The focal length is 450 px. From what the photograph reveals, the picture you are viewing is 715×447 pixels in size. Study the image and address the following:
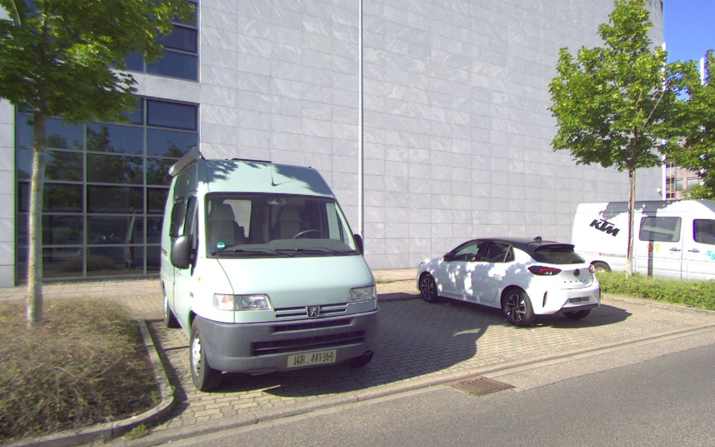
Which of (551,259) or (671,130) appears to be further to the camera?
(671,130)

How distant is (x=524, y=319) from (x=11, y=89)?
25.0 ft

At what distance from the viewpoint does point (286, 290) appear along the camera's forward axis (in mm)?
4274

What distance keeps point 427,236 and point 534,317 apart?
1086 centimetres

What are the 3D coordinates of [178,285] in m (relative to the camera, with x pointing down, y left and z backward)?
(0.67, 2.00, -5.09)

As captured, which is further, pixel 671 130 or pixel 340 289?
pixel 671 130

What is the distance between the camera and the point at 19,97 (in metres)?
4.79

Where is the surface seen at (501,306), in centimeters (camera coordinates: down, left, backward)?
(140, -253, -778)

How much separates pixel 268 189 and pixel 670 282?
941cm

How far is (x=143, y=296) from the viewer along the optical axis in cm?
979

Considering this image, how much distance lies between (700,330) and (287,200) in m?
6.84

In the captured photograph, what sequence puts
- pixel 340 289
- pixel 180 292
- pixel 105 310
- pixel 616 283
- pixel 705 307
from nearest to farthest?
pixel 340 289, pixel 180 292, pixel 105 310, pixel 705 307, pixel 616 283

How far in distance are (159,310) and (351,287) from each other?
481 centimetres

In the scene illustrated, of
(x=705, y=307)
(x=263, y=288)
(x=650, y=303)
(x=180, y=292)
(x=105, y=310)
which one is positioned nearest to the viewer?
(x=263, y=288)

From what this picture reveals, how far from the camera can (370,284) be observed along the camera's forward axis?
4877 mm

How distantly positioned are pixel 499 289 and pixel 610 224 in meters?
7.10

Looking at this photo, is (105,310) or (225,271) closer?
(225,271)

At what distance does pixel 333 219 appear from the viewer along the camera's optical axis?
566cm

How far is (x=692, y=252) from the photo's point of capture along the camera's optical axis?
10987 millimetres

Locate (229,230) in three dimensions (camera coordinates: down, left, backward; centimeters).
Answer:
(9, 169, -599)

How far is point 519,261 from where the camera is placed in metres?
7.63

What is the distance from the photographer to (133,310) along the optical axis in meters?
7.75

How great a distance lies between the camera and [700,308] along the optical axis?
880 centimetres
